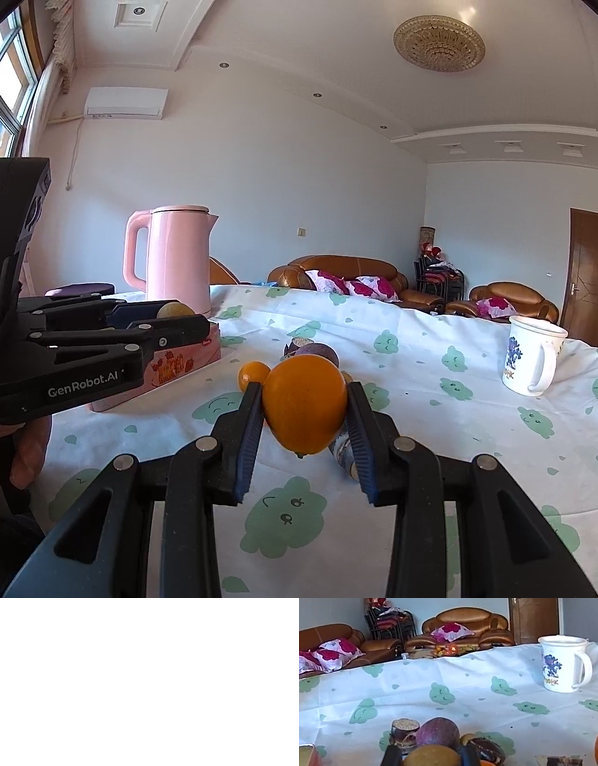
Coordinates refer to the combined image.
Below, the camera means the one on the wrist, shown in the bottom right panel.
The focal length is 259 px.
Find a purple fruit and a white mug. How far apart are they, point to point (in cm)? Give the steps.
Purple fruit: pixel (437, 733), depth ≈ 27.1 cm
White mug: pixel (563, 662), depth ≈ 41.9 cm
Offset across the image ≈ 24.8 cm
Depth offset = 41.9 − 27.1 = 14.8 cm
Total distance = √(offset across the image² + depth offset²) = √(24.8² + 14.8²) = 28.9 cm
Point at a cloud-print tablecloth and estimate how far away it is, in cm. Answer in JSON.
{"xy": [523, 694], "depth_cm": 45.2}
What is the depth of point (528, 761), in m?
0.26
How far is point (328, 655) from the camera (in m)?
2.65
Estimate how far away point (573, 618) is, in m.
3.44
